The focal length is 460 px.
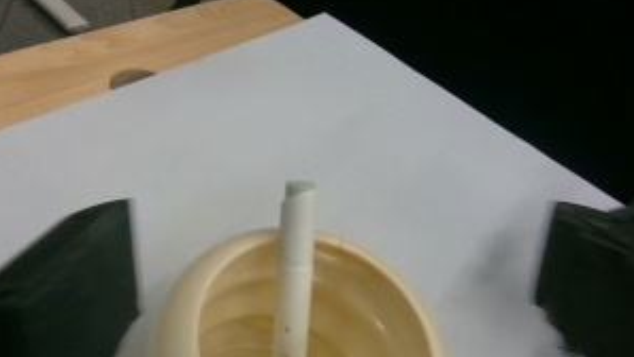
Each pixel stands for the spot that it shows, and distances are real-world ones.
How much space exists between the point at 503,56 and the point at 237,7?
0.376 metres

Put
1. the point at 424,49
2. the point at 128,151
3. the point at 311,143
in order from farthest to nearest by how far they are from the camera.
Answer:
1. the point at 424,49
2. the point at 311,143
3. the point at 128,151

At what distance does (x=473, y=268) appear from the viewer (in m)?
0.331

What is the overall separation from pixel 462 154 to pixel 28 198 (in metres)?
0.348

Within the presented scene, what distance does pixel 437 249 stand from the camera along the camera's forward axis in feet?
1.091

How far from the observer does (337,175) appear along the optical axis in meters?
0.354

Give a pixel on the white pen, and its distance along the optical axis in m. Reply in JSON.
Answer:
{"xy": [292, 311], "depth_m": 0.151}

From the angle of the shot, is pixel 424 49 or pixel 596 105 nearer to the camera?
pixel 596 105

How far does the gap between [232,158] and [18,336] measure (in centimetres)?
27.3

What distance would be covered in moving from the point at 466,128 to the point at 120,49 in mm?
336

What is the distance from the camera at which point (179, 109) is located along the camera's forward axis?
35.0cm

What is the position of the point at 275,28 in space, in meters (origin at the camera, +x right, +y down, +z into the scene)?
(-0.047, -0.168, 0.526)

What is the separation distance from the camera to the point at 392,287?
169 millimetres

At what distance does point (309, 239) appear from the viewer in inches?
5.94

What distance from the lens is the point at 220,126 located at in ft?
1.149

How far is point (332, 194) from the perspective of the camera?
0.337m

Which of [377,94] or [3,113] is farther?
[377,94]

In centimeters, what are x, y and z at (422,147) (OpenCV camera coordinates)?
(9.3, -2.7, 41.7)
